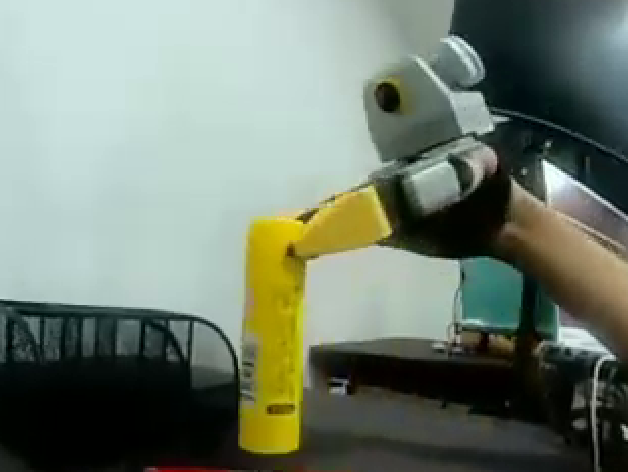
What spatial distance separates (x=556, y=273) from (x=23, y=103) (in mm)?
664

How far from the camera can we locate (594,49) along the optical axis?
1.785 ft

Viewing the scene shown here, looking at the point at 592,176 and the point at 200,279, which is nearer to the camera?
the point at 592,176

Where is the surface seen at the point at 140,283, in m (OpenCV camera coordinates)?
(-0.307, 0.076, 0.707)

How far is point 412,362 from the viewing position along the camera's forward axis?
113.5cm

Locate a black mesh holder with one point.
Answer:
[95, 378]

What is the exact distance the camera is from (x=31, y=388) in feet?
0.75

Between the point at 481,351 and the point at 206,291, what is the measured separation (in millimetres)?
937

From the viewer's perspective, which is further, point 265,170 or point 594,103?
point 265,170

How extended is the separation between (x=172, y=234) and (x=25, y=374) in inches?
22.06

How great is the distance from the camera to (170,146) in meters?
0.77

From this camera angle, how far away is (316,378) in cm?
124.6

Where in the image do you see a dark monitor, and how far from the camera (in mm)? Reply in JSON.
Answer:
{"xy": [572, 55], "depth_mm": 536}

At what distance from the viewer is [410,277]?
2141 millimetres

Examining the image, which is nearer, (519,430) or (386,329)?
(519,430)

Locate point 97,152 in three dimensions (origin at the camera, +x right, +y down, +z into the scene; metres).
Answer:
(-0.346, -0.146, 0.619)

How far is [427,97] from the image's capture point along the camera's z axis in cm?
25.2

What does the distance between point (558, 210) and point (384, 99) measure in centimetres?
36.0

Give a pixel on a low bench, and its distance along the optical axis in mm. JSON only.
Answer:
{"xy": [419, 366], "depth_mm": 1126}

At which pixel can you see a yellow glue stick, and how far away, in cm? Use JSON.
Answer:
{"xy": [273, 333], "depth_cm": 19.1}

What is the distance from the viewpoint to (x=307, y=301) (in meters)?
1.25
